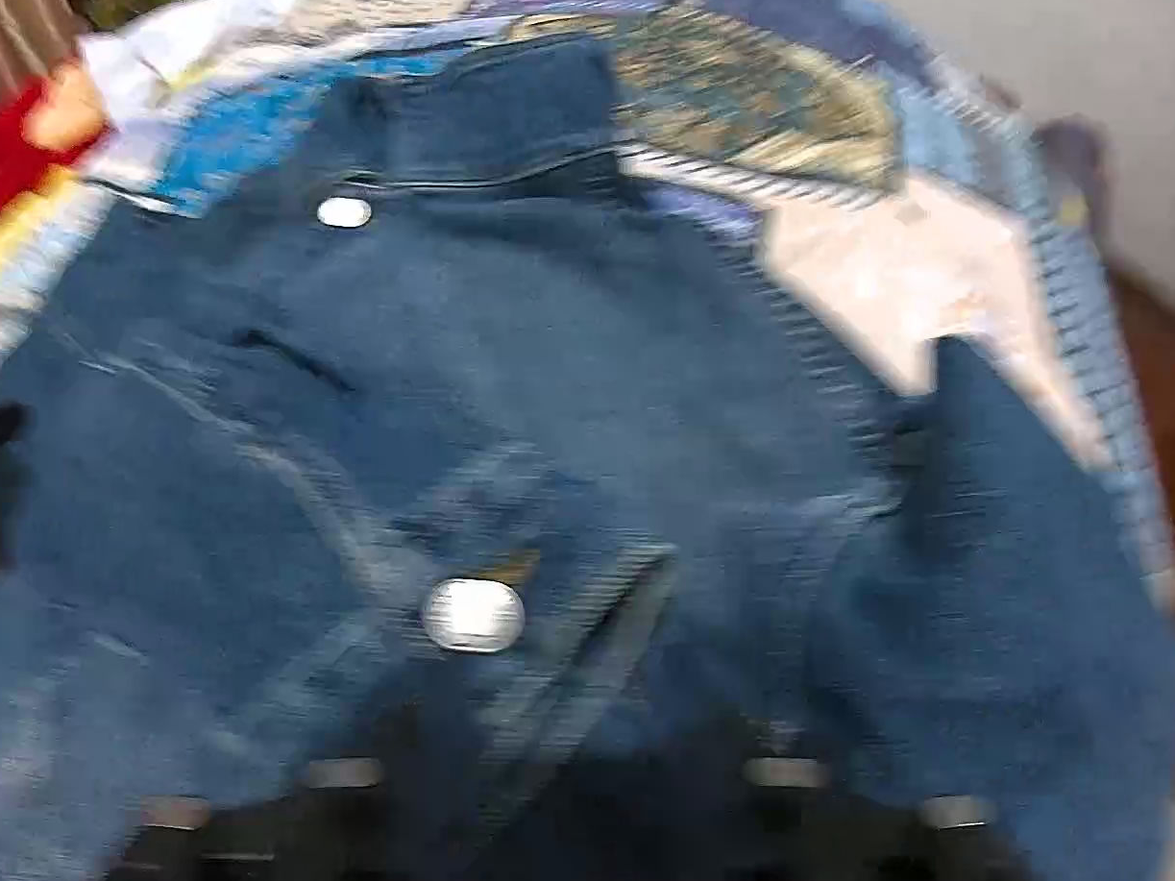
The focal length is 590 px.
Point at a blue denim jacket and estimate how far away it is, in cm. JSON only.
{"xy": [531, 379], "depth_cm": 18.3}
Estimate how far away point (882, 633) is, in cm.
11.1
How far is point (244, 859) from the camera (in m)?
0.06
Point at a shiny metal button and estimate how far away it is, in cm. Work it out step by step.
Position in the image: (467, 613)
Opposite edges: (470, 652), (476, 579)
Apparent span = √((476 - 470)² + (652 - 579)²) = 73 px
Physical span ≈ 1.7 cm
Depth = focal length · physical span / apparent span = 590 · 1.7 / 73 = 13.7 cm
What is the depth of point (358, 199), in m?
0.25
